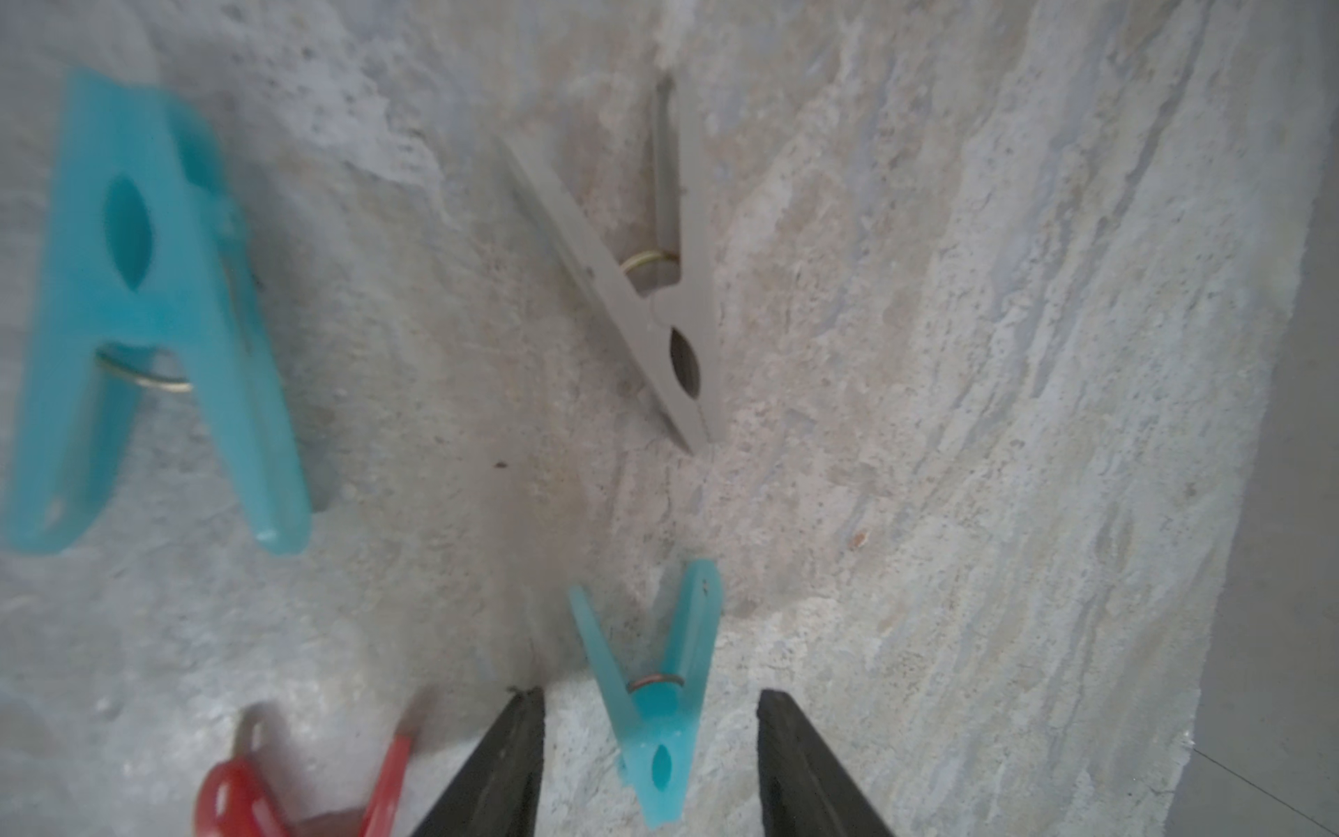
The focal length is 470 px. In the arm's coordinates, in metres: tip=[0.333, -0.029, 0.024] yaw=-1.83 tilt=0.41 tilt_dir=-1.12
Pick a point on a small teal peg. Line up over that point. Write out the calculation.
Small teal peg: pixel (656, 753)
Where the gripper would land: (650, 708)
Offset right in the image: about 0.001 m
Offset up in the image: about -0.010 m
Image right, in the arm's axes = (cos(yaw), sin(yaw)) = (cos(-1.83), sin(-1.83)) = (-0.256, -0.967)
Image up, in the arm's axes = (-sin(yaw), cos(yaw)) = (0.967, -0.256)
Move = offset right * image right + offset up * image up = 0.001 * (-0.256, -0.967) + (-0.010) * (0.967, -0.256) = (-0.010, 0.002) m
Target = tip + move = (0.333, -0.029) + (-0.010, 0.002) = (0.323, -0.027) m
Length of the move = sqrt((-0.010)^2 + 0.002^2) = 0.010 m
Lined up to begin with (within 0.02 m)? 0.010 < 0.02, so yes
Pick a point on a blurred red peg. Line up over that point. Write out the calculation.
Blurred red peg: pixel (239, 798)
Where the gripper would land: (650, 708)
Offset right in the image: about -0.073 m
Offset up in the image: about -0.004 m
Image right, in the arm's axes = (cos(yaw), sin(yaw)) = (cos(-1.83), sin(-1.83)) = (-0.256, -0.967)
Image up, in the arm's axes = (-sin(yaw), cos(yaw)) = (0.967, -0.256)
Move = offset right * image right + offset up * image up = -0.073 * (-0.256, -0.967) + (-0.004) * (0.967, -0.256) = (0.015, 0.072) m
Target = tip + move = (0.333, -0.029) + (0.015, 0.072) = (0.348, 0.043) m
Length of the move = sqrt(0.015^2 + 0.072^2) = 0.074 m
Lined up to begin with (within 0.02 m)? 0.074 >= 0.02, so no
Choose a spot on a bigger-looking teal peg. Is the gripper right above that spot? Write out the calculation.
Bigger-looking teal peg: pixel (157, 313)
Where the gripper would land: (650, 708)
Offset right in the image: about -0.066 m
Offset up in the image: about 0.072 m
Image right, in the arm's axes = (cos(yaw), sin(yaw)) = (cos(-1.83), sin(-1.83)) = (-0.256, -0.967)
Image up, in the arm's axes = (-sin(yaw), cos(yaw)) = (0.967, -0.256)
Move = offset right * image right + offset up * image up = -0.066 * (-0.256, -0.967) + 0.072 * (0.967, -0.256) = (0.087, 0.045) m
Target = tip + move = (0.333, -0.029) + (0.087, 0.045) = (0.420, 0.016) m
Length of the move = sqrt(0.087^2 + 0.045^2) = 0.098 m
Lined up (within 0.02 m)? 0.098 >= 0.02, so no
